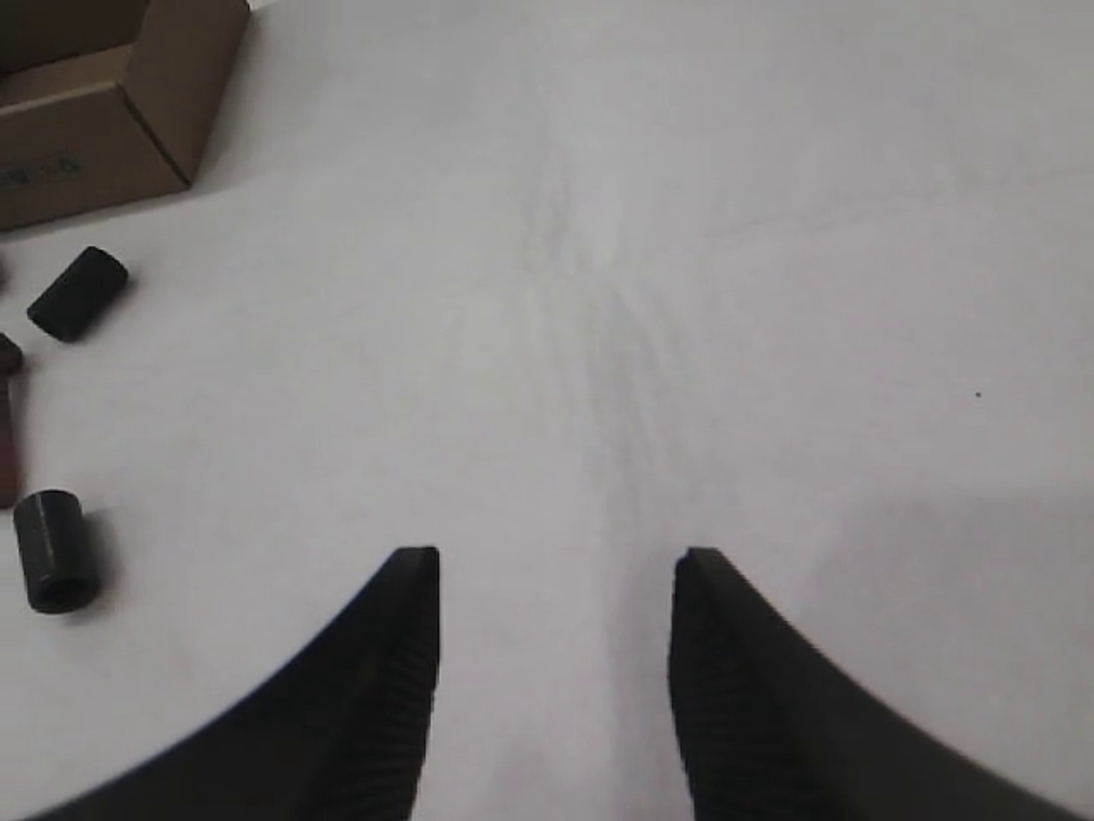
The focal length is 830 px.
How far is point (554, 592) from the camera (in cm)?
21.2
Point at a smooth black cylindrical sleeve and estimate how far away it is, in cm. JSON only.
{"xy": [55, 546], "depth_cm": 23.6}
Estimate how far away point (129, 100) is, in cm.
32.6
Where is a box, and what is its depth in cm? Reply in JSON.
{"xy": [111, 84], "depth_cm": 31.7}
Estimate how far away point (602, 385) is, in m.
0.25
